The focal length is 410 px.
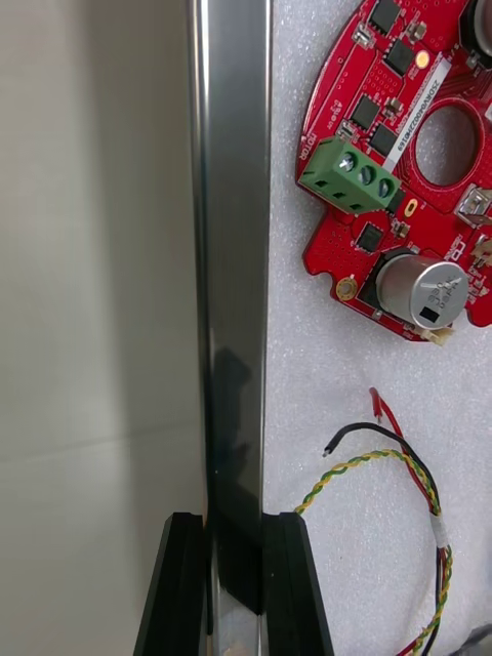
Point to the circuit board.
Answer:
(411, 174)

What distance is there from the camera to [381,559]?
0.739 ft

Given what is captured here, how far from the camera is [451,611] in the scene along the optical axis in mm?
268
